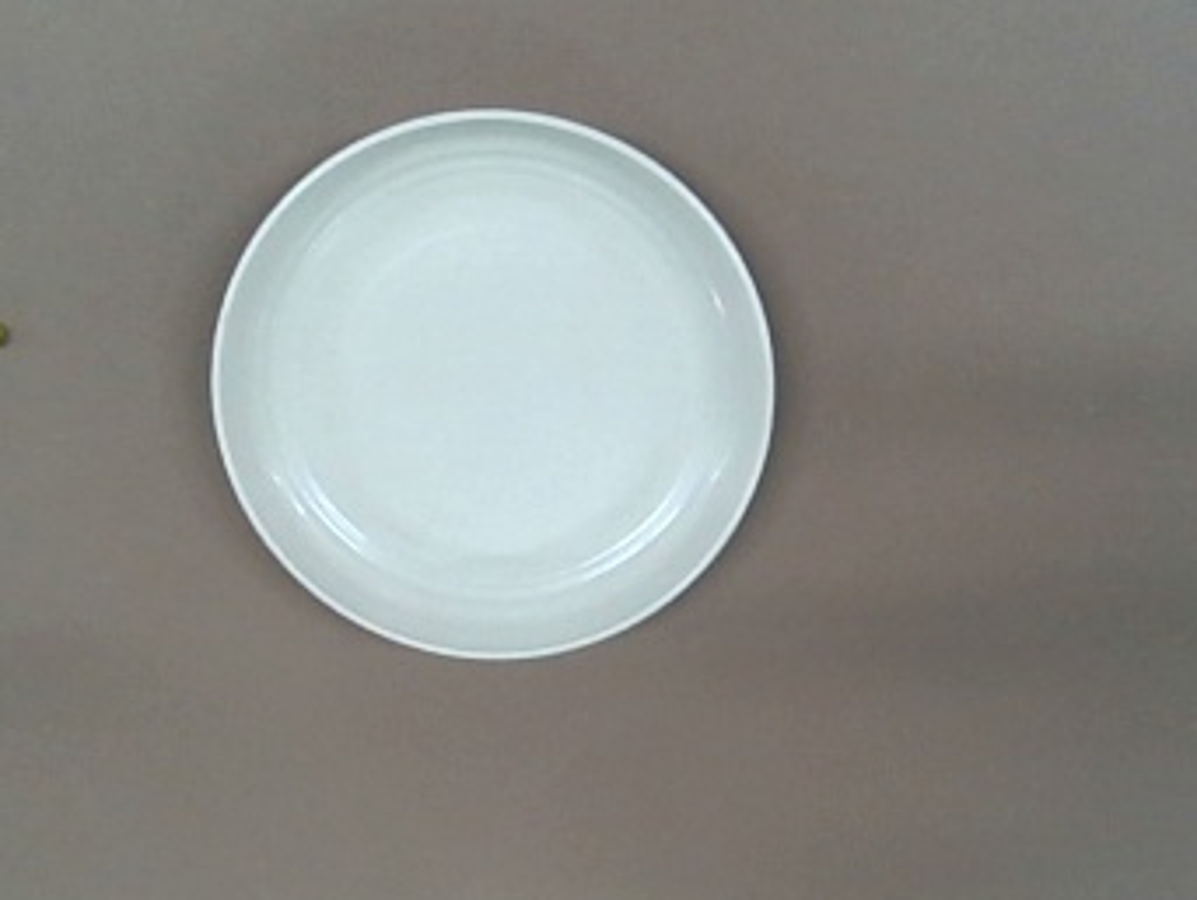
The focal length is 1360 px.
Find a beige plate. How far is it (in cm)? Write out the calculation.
Position in the image: (495, 379)
Edges: (211, 385), (775, 385)
Size in the image = 775 - 211 = 564 px
Actual size ≈ 19.9 cm
Distance from the camera = focal length * actual size / size in the image = 1360 * 19.9 / 564 = 48.0 cm
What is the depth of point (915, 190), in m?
0.48
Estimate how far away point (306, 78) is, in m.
0.47
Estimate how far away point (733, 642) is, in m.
0.54
